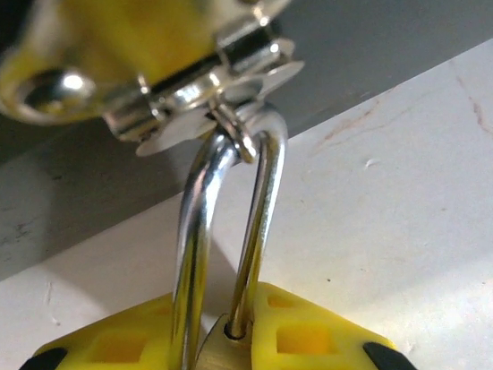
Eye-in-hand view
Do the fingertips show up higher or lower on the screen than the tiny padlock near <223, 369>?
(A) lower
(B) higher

(B)

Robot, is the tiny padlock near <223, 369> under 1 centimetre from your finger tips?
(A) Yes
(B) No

(B)

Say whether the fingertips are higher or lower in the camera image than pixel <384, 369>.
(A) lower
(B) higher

(B)

